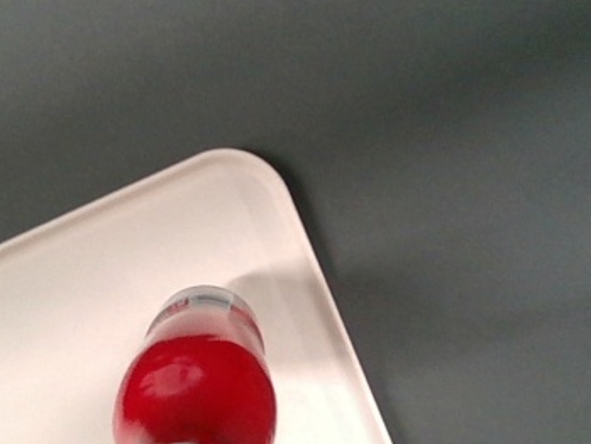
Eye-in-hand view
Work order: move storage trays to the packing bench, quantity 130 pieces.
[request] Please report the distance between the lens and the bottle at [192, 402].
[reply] 16.0 centimeters
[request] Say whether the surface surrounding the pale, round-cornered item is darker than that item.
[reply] Yes, the surrounding surface is darker.
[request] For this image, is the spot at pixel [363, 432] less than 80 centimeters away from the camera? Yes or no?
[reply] Yes
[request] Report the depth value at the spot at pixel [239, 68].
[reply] 34.2 centimeters
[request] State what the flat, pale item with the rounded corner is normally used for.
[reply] It looks like a tray, which is normally used for holding or carrying things.
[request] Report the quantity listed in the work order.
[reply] The work order lists a quantity of 130 pieces.
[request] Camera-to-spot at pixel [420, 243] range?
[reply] 34.1 centimeters
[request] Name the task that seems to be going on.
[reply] Possibly picking up or placing an object
